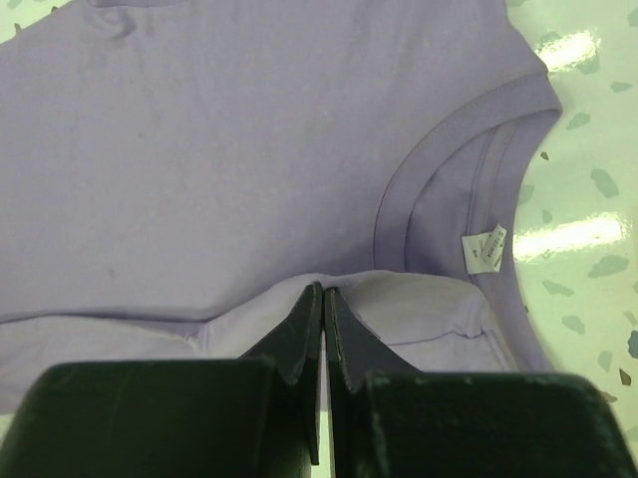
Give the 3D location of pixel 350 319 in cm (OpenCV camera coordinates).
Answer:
(0.6, 2.0, 10.5)

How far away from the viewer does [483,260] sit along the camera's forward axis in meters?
0.244

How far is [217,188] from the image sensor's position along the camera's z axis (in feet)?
0.933

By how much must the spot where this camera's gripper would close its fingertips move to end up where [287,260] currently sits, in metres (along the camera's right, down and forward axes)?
(-0.027, -0.007, 0.137)

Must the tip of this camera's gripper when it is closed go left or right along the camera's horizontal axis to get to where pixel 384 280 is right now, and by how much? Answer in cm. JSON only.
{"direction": "right", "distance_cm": 3.5}

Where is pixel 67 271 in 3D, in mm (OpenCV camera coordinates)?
(-242, 24, 362)

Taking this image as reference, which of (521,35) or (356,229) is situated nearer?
(521,35)

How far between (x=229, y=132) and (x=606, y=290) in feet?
0.840

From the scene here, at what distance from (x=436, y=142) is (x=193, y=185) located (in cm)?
17.4

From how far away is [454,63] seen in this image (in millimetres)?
214

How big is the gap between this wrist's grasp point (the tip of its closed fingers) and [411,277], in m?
0.107

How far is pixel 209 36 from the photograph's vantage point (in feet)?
0.818

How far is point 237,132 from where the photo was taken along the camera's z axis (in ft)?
0.871

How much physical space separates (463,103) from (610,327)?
16.1cm

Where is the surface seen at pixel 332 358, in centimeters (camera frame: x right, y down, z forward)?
(0.1, 2.3, 8.0)

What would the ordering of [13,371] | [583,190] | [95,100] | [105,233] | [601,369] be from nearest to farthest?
[583,190], [601,369], [95,100], [105,233], [13,371]

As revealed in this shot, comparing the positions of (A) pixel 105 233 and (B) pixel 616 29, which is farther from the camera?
(A) pixel 105 233

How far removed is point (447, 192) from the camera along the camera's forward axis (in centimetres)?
23.8

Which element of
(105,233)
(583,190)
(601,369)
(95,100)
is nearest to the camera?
(583,190)

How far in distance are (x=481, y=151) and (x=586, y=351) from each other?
0.142 meters

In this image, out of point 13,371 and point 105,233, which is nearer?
point 105,233

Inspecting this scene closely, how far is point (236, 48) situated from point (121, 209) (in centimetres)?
16.3

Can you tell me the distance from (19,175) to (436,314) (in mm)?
367

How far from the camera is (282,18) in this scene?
0.233 meters

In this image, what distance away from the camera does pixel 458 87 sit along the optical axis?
21.7 cm

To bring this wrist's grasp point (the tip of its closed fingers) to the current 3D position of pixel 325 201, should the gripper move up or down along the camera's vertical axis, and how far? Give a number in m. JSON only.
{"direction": "up", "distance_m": 0.047}

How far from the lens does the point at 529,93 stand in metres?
0.207
